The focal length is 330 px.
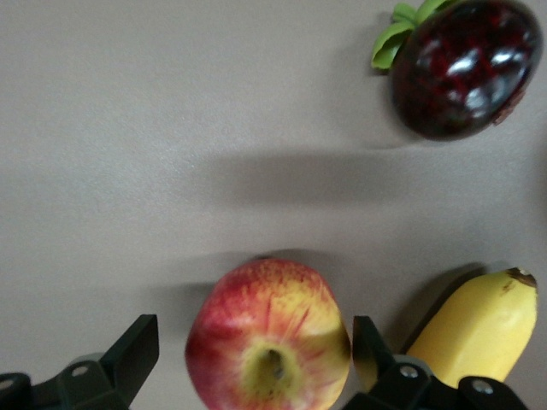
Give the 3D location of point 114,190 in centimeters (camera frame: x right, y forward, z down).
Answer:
(-9.3, 18.8, -1.1)

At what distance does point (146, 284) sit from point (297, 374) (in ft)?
0.349

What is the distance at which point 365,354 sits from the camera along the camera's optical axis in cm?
12.9

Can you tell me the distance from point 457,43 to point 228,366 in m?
0.160

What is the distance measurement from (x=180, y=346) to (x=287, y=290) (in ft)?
0.330

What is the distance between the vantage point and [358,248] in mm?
192

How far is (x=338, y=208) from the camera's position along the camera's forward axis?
7.47 inches

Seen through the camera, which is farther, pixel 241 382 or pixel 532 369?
pixel 532 369

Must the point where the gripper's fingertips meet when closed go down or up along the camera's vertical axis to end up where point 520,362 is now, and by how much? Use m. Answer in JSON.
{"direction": "down", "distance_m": 0.032}

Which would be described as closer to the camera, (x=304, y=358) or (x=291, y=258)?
(x=304, y=358)

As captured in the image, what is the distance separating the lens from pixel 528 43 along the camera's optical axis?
0.433ft

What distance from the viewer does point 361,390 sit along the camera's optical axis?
0.203 metres

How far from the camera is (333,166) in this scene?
0.614 feet

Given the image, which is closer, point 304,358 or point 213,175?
point 304,358

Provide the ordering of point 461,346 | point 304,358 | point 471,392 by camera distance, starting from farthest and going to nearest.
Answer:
point 461,346 → point 304,358 → point 471,392

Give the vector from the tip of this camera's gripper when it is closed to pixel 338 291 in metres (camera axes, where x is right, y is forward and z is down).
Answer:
(0.047, 0.031, -0.013)

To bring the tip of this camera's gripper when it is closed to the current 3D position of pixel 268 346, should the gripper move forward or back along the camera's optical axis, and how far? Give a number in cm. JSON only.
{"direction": "back", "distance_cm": 3.2}

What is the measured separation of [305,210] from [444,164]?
0.083 metres

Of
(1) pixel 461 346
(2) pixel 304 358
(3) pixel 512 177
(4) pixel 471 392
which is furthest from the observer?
(3) pixel 512 177

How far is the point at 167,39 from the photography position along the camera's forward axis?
0.588 ft

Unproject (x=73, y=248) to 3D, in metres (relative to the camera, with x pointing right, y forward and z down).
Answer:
(-0.118, 0.192, 0.024)

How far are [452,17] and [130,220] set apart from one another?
0.187 m

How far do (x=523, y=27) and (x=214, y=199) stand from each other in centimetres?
16.0

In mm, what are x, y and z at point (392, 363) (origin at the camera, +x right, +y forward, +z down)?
(39, 111, 52)

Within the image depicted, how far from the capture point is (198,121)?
18.4 cm

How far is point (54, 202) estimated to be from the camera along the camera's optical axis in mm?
189

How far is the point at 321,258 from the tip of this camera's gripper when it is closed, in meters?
0.057
